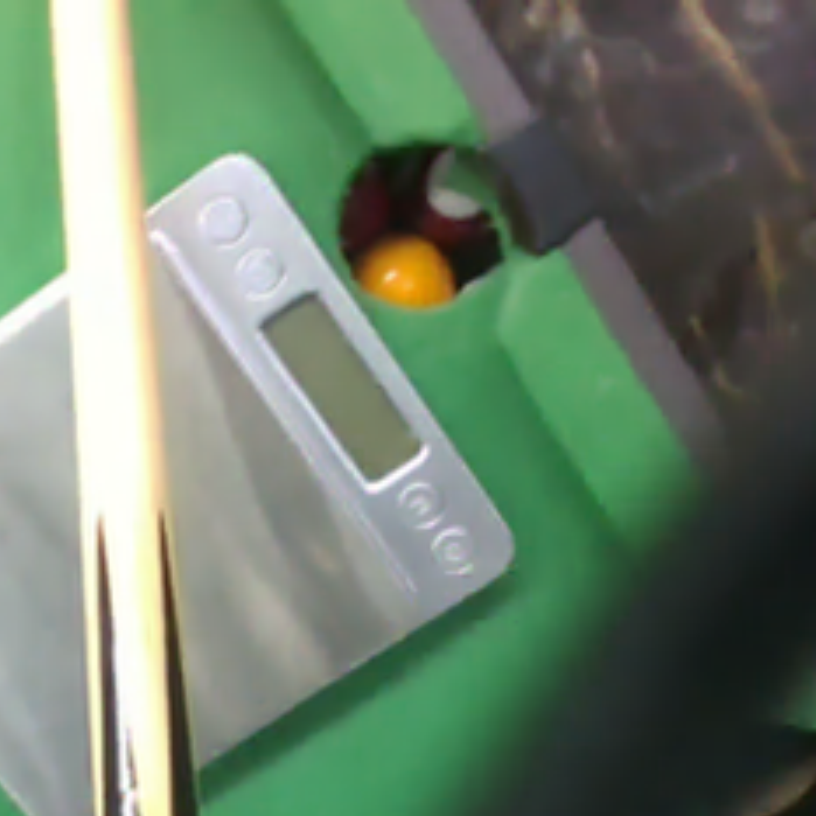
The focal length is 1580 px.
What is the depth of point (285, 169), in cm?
32.5
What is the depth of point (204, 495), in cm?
33.2
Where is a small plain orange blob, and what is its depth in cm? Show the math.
Position in the image: (404, 274)
Edge pixels: (358, 271), (453, 271)
Size in the image = 453 − 358 = 95 px
Actual size ≈ 2.2 cm
Depth = focal length × actual size / size in the image = 1580 × 2.2 / 95 = 36.6 cm
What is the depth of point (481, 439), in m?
0.337
